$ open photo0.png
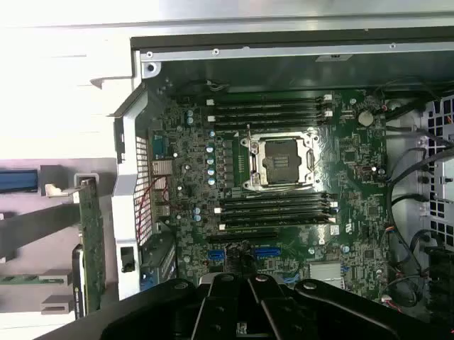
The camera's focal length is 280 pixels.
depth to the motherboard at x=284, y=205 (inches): 14.3
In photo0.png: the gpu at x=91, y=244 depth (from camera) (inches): 12.4
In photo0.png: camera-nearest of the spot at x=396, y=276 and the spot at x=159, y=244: spot at x=159, y=244
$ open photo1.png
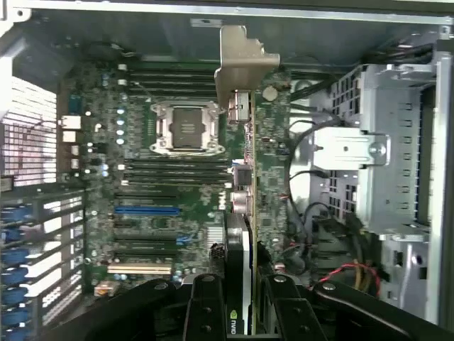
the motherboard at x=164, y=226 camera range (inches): 15.6
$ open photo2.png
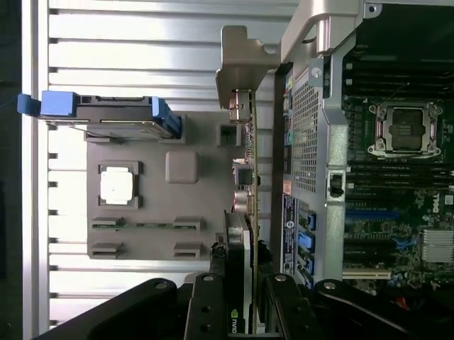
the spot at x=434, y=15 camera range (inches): 9.6
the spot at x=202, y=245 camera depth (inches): 15.4
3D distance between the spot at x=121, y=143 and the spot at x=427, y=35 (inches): 15.1
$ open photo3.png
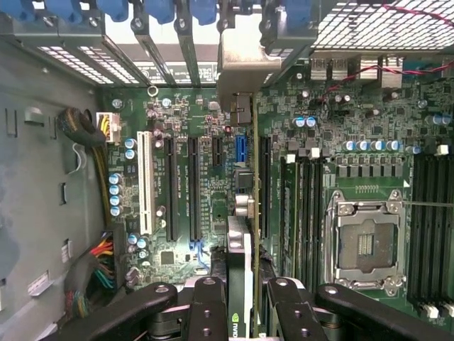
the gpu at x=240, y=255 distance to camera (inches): 5.0
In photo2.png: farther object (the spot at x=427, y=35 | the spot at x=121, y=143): spot at x=121, y=143
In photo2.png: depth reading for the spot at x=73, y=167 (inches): 15.4
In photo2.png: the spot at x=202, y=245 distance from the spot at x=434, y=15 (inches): 14.0
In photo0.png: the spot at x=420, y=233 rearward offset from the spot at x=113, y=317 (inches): 11.2
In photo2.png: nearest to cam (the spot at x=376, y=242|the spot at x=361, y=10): spot at x=361, y=10
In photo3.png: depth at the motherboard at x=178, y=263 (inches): 9.9
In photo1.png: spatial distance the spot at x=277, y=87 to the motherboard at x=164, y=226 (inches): 10.0
